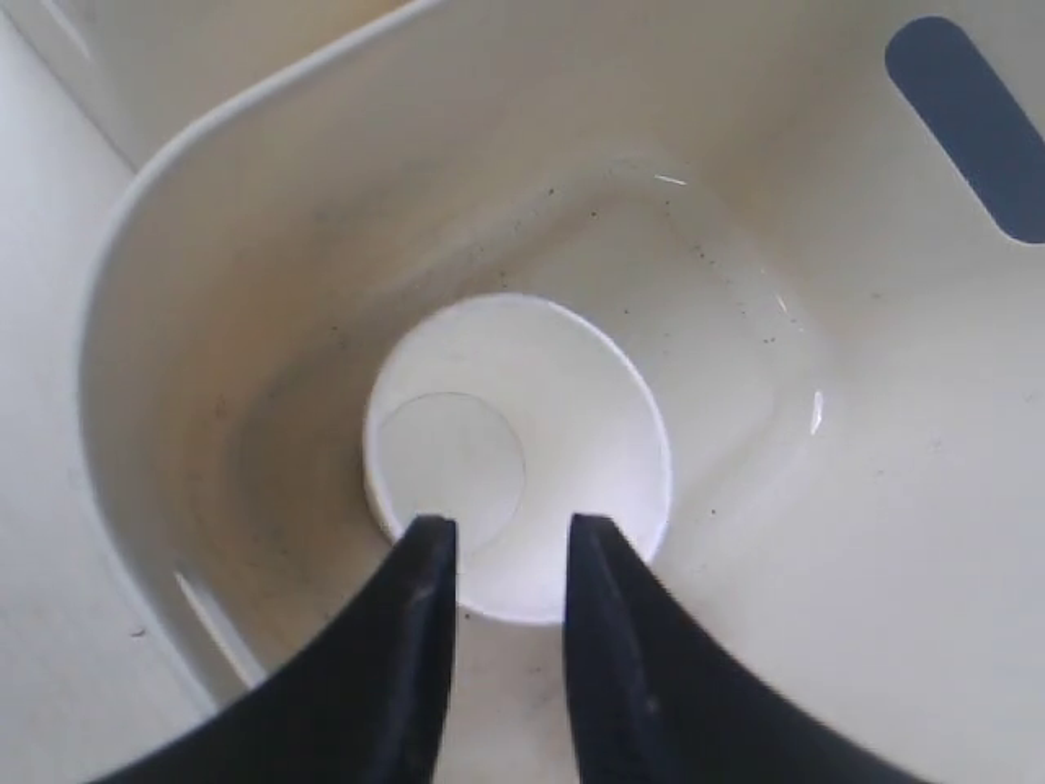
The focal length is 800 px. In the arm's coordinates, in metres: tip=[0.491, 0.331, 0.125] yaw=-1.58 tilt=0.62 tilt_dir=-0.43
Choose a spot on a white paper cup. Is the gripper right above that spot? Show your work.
White paper cup: pixel (520, 459)
Going straight down, the gripper lands at: (380, 544)
Gap right in the picture ≈ 0.041 m
Gap up in the picture ≈ 0.026 m
Picture right, in the arm's axes = (cos(yaw), sin(yaw)) = (cos(-1.58), sin(-1.58)) = (-0.009, -1.000)
Picture up, in the arm's axes = (-sin(yaw), cos(yaw)) = (1.000, -0.009)
Move = gap right × picture right + gap up × picture up = 0.041 × (-0.009, -1.000) + 0.026 × (1.000, -0.009) = (0.026, -0.041) m
Target = tip + move = (0.491, 0.331) + (0.026, -0.041) = (0.517, 0.290) m
Length of the move = √(0.026² + (-0.041)²) = 0.049 m
Lined up (within 0.02 m)? 0.049 ≥ 0.02, so no
